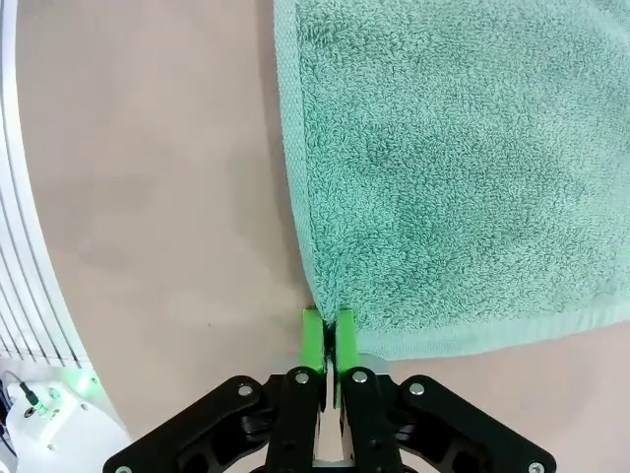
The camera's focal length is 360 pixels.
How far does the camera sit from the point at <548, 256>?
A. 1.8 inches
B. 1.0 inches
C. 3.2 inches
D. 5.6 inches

D

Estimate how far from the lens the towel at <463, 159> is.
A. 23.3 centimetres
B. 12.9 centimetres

B

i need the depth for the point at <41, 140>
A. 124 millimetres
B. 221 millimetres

A

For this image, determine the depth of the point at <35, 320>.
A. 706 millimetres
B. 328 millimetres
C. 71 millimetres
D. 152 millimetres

B

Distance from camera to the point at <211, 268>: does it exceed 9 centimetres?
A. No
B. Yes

B

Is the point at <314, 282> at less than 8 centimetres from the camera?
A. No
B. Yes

A

